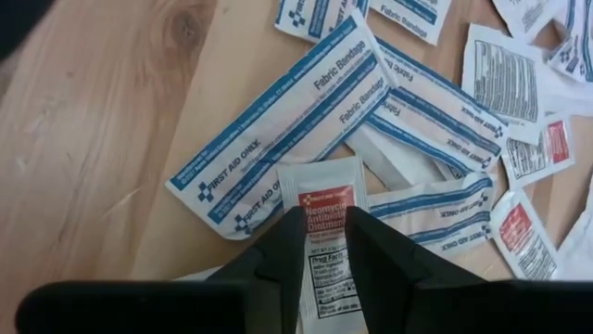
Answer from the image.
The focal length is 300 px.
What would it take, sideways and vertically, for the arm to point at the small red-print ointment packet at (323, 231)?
0.1 cm left; 0.3 cm down.

